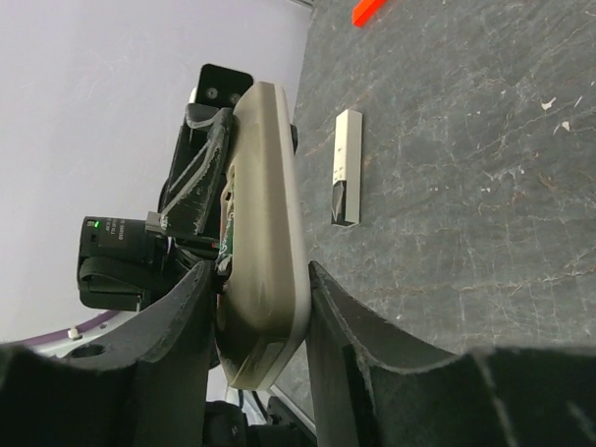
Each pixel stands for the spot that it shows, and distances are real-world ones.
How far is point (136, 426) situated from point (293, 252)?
7.6cm

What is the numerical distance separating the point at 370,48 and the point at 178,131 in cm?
37.7

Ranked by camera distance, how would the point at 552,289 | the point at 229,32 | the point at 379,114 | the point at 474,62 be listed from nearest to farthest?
the point at 552,289 → the point at 474,62 → the point at 379,114 → the point at 229,32

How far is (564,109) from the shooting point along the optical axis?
1.050 ft

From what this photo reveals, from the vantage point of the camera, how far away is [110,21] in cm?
71.5

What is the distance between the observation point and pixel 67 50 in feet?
2.256

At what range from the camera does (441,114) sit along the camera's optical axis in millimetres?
434

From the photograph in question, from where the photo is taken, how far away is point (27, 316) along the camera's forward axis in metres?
0.674

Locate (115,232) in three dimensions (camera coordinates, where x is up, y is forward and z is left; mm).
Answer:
(-6, 299, 133)

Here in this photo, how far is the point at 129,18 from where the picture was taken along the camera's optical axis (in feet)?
2.388

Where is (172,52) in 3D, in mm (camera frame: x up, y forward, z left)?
(315, 762, 232)

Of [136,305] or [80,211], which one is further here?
[80,211]

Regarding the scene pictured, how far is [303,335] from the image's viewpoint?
0.119 m

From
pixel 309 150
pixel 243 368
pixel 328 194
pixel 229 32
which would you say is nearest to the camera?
pixel 243 368

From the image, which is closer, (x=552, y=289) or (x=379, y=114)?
(x=552, y=289)

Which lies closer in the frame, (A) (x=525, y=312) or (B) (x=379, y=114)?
(A) (x=525, y=312)

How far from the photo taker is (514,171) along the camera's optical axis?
1.136 feet

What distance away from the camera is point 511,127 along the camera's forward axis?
35.8cm

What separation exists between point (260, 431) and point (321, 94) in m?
0.504

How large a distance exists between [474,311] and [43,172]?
0.673 m

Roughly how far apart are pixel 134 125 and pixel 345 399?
2.489 feet

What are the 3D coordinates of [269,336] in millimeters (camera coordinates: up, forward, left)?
(-31, 115, 8)

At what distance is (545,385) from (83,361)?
0.198 ft
